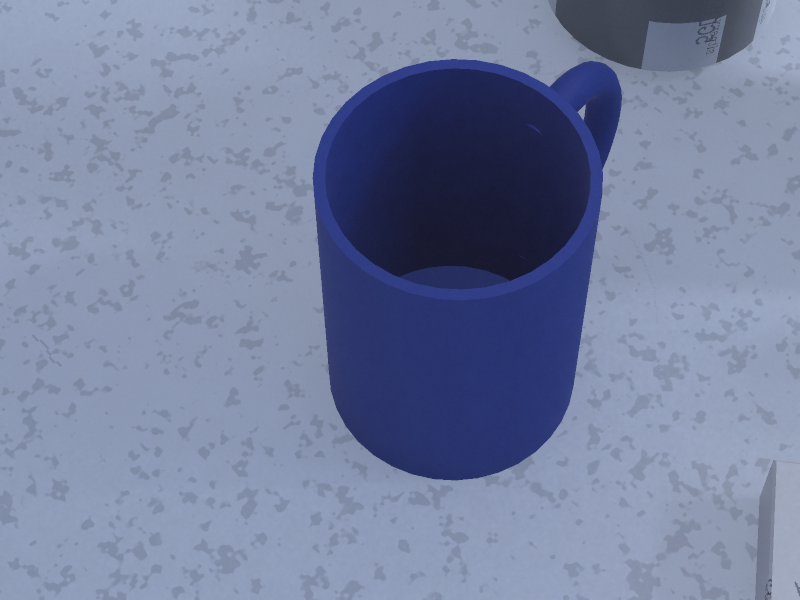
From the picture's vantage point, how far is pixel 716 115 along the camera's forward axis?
0.61 meters

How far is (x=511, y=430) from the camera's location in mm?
525

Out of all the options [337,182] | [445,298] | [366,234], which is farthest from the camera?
[366,234]

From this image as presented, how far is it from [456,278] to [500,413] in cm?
7.1

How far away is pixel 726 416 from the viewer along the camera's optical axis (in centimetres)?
55.4

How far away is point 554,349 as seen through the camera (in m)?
0.50

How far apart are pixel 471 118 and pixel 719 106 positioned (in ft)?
0.42

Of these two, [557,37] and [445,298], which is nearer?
[445,298]

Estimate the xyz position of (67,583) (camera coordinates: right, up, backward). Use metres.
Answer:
(-0.092, -0.078, -0.529)

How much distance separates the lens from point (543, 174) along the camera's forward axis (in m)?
0.52

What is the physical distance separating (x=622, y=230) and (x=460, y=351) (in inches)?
4.89

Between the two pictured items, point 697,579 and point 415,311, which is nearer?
point 415,311

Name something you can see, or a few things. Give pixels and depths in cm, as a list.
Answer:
- mug (460, 219): 55.3 cm

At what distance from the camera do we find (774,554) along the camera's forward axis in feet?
1.65

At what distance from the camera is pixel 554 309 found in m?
0.48

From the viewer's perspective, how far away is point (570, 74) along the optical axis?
19.96 inches

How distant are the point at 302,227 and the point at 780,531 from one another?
17.4 cm

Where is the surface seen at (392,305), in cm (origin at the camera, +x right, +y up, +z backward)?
(-0.2, -0.1, -46.7)
